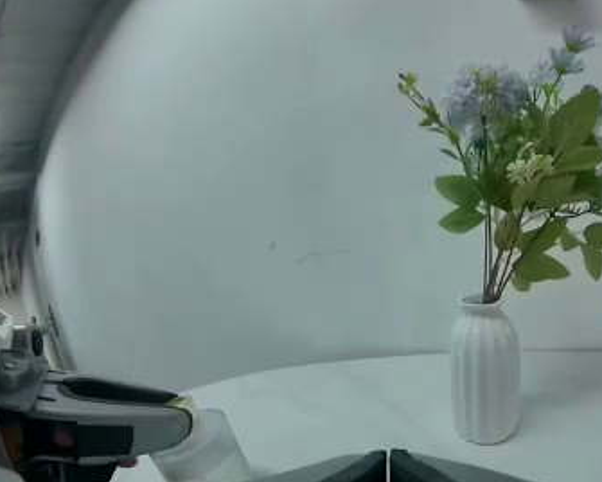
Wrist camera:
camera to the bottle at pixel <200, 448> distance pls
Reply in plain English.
149 millimeters from the camera.
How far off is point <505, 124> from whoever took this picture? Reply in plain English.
The depth is 138 millimeters.
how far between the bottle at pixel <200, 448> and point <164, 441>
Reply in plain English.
My estimate is 25 millimeters.
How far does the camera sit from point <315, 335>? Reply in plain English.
About 469 millimeters from the camera.
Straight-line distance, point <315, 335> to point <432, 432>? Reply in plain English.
roughly 299 millimeters
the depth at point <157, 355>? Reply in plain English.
Roughly 863 millimeters from the viewpoint.
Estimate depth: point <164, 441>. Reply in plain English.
It's 150 millimeters away.
